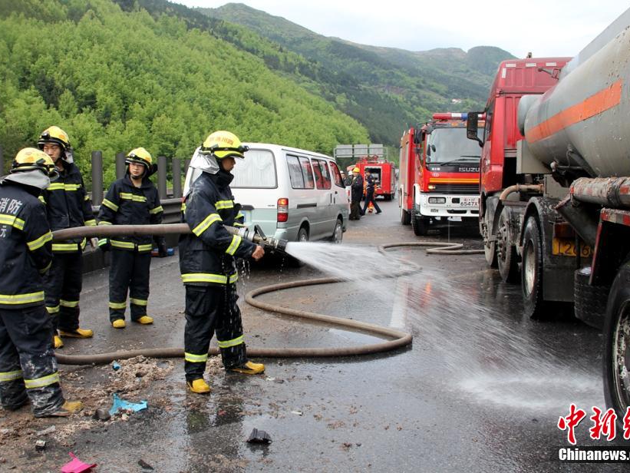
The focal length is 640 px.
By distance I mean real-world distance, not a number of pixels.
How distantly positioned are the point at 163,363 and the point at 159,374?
0.99 ft

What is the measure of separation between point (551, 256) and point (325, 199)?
20.2 ft

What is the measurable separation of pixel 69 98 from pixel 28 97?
3791mm

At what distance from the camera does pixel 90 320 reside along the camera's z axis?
7.20 m

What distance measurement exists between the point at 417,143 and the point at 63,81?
45400 mm

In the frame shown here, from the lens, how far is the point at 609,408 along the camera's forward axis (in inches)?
144

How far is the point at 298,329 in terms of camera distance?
6.71 meters

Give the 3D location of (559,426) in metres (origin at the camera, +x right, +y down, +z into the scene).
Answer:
(1.52, 1.18, 3.97)

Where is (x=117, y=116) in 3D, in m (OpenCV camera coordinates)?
(-17.18, -10.43, 56.14)

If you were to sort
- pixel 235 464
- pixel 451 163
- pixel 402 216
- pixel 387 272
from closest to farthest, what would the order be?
pixel 235 464 < pixel 387 272 < pixel 451 163 < pixel 402 216

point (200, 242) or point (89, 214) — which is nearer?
point (200, 242)

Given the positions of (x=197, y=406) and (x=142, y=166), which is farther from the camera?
(x=142, y=166)

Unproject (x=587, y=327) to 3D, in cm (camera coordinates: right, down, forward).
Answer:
(284, 95, 663)

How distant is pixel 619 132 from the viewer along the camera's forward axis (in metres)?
3.90

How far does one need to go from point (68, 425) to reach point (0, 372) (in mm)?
697

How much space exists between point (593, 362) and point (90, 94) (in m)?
55.3

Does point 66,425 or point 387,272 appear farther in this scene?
point 387,272

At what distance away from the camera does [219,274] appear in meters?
4.84

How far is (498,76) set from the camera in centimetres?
1039

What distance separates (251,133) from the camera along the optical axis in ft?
229

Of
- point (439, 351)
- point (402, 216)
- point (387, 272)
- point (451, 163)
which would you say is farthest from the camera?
point (402, 216)

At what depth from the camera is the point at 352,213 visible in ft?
80.0

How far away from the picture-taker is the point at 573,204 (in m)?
4.81
